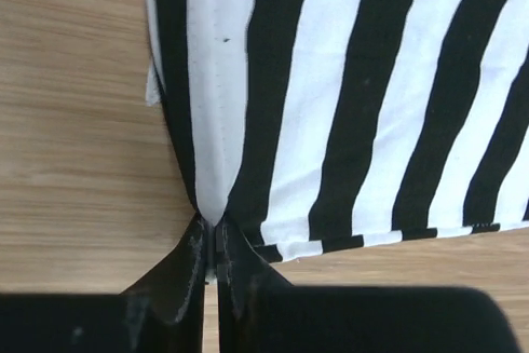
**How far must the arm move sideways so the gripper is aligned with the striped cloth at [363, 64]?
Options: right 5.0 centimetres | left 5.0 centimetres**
right 5.0 centimetres

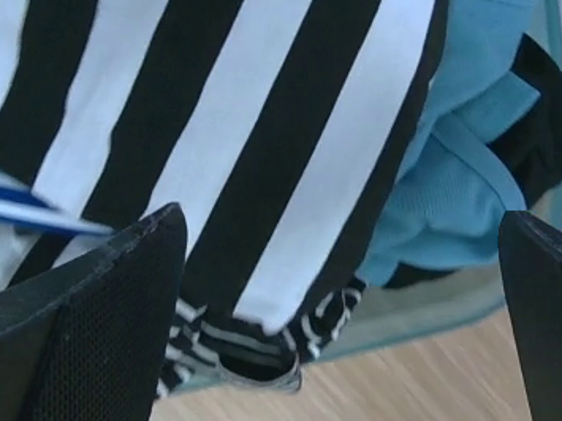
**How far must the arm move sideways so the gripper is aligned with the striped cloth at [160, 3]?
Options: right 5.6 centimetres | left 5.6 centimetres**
left 5.6 centimetres

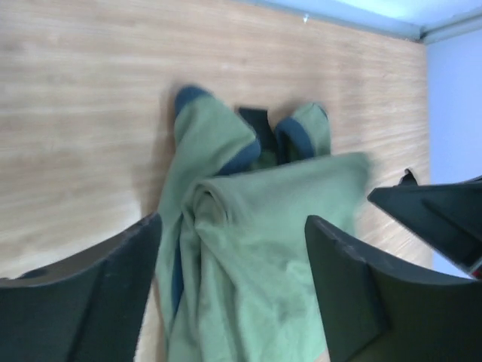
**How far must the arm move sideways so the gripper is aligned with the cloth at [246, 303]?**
right 0.6 centimetres

